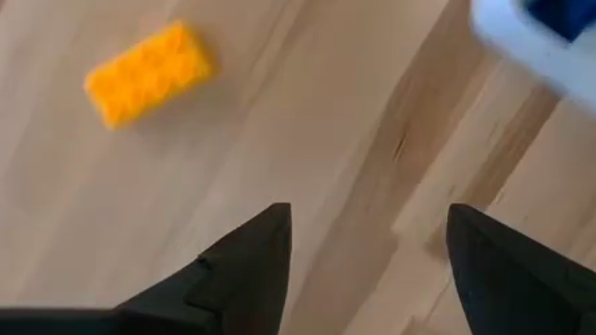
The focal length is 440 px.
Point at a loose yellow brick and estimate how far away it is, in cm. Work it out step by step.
Position in the image: (147, 73)
Edges: (135, 45), (166, 102)
Size in pixels = √((166 − 135)² + (102 − 45)²) = 65 px
Real size ≈ 3.5 cm
Distance from the camera = focal length × real size ÷ size in pixels = 440 × 3.5 ÷ 65 = 23.7 cm
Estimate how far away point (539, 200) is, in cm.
26.9
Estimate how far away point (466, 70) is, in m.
0.259
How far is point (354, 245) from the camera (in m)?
0.274
